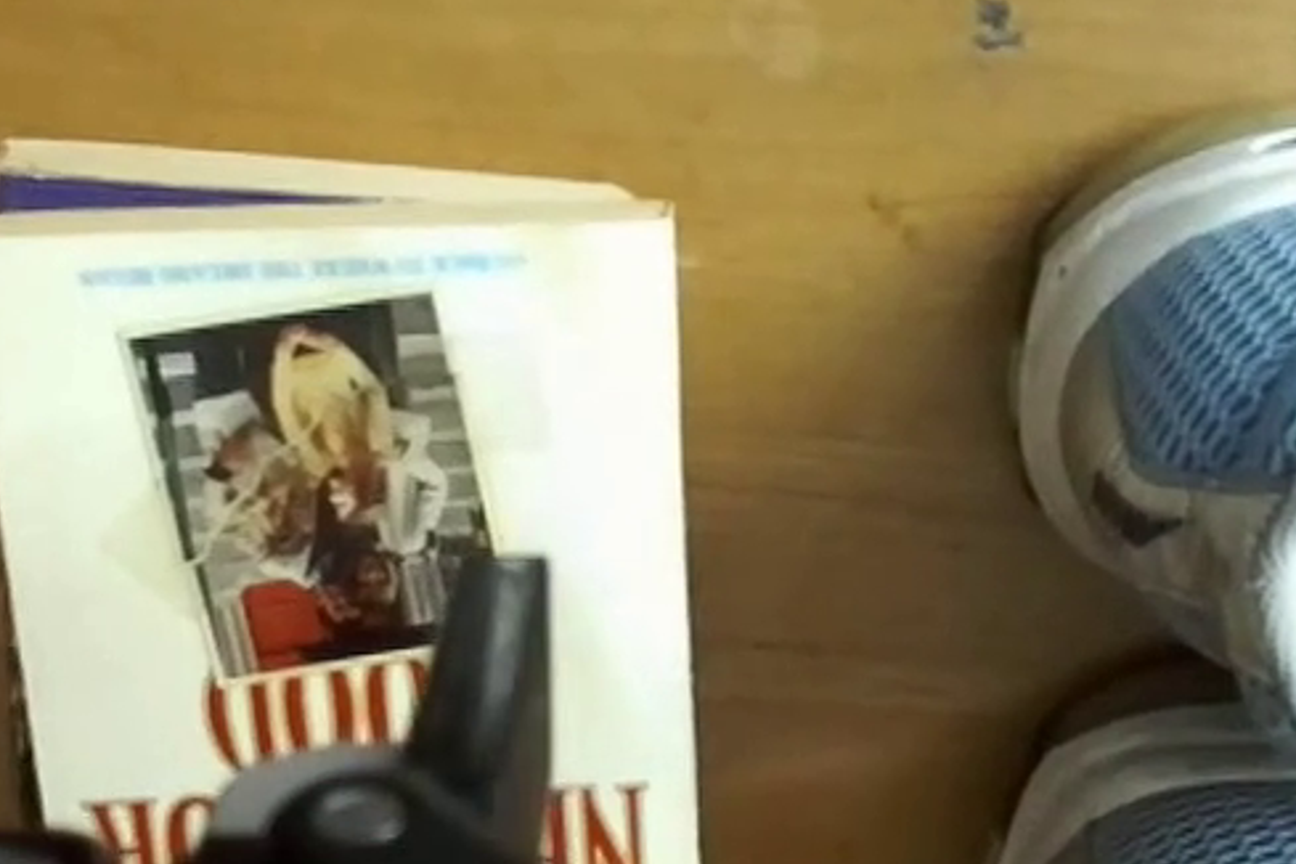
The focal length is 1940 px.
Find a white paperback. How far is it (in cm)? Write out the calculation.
Location: (324, 356)
Endpoints: (4, 538), (679, 511)
Size in the image = √((679 − 4)² + (538 − 511)²) = 676 px
Actual size ≈ 10.4 cm
Depth = focal length × actual size / size in the image = 1940 × 10.4 / 676 = 29.8 cm
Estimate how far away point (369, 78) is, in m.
0.33
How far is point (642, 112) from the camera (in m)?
0.33
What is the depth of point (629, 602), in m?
0.30
